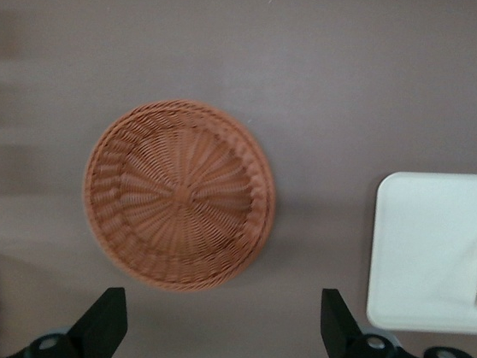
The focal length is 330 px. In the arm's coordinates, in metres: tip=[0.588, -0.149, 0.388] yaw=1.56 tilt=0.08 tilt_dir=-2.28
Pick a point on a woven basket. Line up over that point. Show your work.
Woven basket: pixel (179, 190)
Where the gripper would land: (255, 193)
Error right in the image ~ -0.125 m
Error up in the image ~ 0.003 m
Image right, in the arm's axes = (cos(yaw), sin(yaw)) = (cos(1.56), sin(1.56)) = (0.011, 1.000)
Image up, in the arm's axes = (-sin(yaw), cos(yaw)) = (-1.000, 0.011)
Move = error right * image right + error up * image up = -0.125 * (0.011, 1.000) + 0.003 * (-1.000, 0.011) = (-0.004, -0.125) m
Target = tip + move = (0.588, -0.149) + (-0.004, -0.125) = (0.584, -0.274) m
Length of the move = sqrt((-0.004)**2 + (-0.125)**2) = 0.125 m
Lined up before moving (within 0.02 m)? 0.125 >= 0.02, so no
